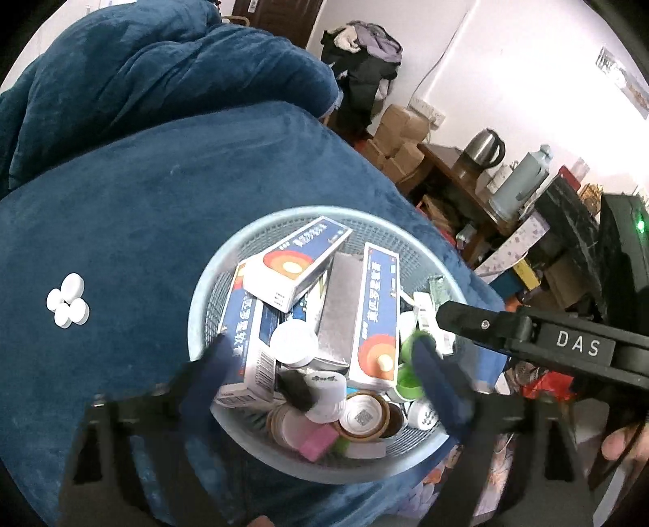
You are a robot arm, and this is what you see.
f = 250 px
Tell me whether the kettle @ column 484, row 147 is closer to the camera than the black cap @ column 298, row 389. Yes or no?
no
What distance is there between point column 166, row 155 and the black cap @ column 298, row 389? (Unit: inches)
18.8 inches
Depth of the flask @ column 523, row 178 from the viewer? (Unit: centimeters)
69.7 centimeters
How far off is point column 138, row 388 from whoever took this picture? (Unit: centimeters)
17.8 centimeters
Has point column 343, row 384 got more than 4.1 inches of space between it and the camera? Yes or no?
yes
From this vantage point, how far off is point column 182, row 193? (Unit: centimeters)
33.8 centimeters
